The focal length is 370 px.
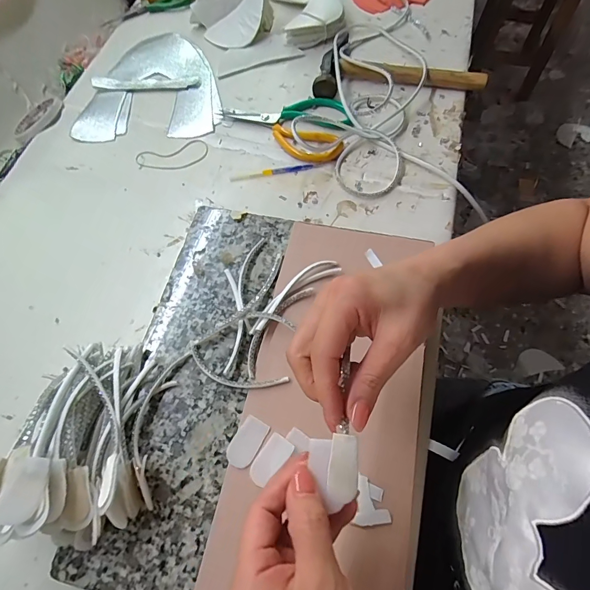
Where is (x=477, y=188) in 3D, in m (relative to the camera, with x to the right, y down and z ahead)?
(0.669, -0.390, 1.355)

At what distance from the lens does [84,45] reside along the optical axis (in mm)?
645

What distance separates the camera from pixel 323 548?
0.195m

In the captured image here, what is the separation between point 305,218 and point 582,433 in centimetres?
34.5

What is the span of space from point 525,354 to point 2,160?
1299mm

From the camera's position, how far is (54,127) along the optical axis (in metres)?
0.548

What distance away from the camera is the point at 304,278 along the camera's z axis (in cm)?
38.8

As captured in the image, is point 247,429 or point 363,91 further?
point 363,91

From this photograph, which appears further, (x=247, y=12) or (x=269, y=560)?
(x=247, y=12)

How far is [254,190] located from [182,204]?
97 mm

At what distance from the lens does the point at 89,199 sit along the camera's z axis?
19.38 inches

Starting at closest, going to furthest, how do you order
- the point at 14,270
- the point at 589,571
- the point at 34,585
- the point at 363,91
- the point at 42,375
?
the point at 589,571, the point at 34,585, the point at 42,375, the point at 14,270, the point at 363,91

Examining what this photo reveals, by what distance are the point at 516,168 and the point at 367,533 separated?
1.506m

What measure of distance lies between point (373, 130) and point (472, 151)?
115.0 centimetres

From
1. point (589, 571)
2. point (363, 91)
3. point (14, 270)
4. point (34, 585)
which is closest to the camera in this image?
point (589, 571)

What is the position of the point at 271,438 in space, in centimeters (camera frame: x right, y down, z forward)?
(-2.1, 12.8, 32.9)

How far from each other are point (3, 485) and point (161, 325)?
0.174 m

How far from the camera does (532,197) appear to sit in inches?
52.77

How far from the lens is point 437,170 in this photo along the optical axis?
47.7 centimetres

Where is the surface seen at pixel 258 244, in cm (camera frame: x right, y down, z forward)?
(-4.2, -5.7, 41.8)

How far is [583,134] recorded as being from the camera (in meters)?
1.455

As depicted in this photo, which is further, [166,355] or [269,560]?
[166,355]

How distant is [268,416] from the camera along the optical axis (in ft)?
1.113
